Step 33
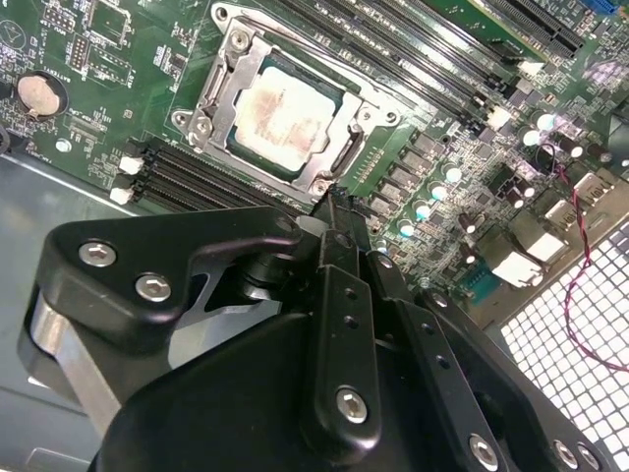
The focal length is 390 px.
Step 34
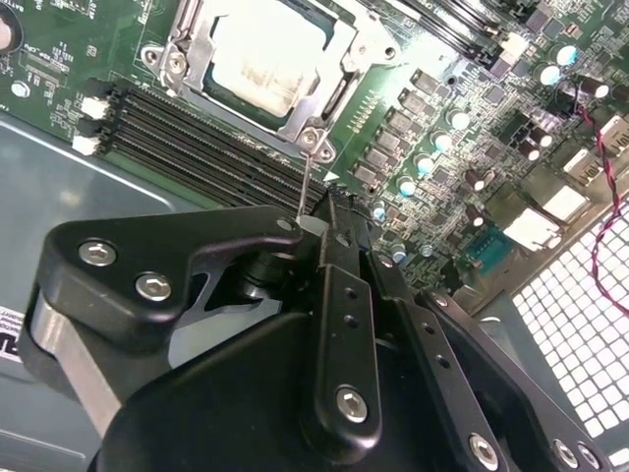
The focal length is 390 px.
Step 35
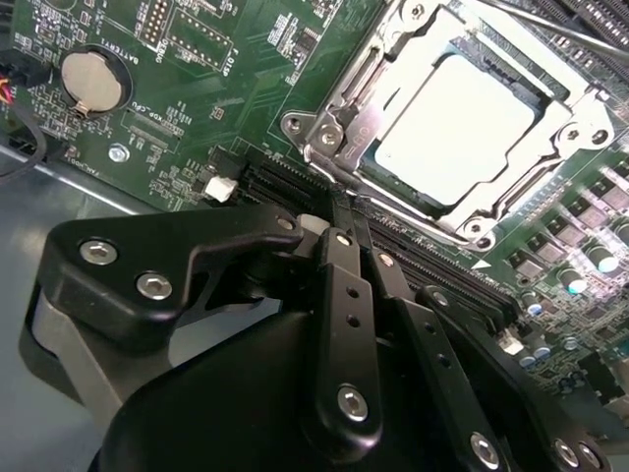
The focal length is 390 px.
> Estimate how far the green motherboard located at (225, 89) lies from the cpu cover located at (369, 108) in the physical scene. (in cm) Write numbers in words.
five centimetres
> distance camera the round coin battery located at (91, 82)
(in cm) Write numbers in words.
thirteen centimetres
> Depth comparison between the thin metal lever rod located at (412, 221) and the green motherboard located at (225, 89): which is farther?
the thin metal lever rod
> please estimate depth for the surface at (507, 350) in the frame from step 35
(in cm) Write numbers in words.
eighteen centimetres
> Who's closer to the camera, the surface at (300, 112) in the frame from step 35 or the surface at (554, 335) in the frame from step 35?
the surface at (300, 112) in the frame from step 35
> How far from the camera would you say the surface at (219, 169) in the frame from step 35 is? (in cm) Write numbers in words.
fourteen centimetres
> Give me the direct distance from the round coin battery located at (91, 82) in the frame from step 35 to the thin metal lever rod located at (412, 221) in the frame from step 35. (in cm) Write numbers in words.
thirteen centimetres
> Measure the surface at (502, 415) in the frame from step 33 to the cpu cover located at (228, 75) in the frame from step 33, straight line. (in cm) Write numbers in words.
seventeen centimetres
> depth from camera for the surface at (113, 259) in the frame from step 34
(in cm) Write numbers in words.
seven centimetres
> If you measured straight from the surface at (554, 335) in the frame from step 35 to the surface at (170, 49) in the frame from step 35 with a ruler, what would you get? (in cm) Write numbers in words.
twenty-one centimetres
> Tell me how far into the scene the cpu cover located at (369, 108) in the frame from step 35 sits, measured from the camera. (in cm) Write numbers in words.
thirteen centimetres
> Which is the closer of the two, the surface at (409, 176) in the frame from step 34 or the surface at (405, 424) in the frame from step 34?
the surface at (405, 424) in the frame from step 34
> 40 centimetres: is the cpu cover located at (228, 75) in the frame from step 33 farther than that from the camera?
no
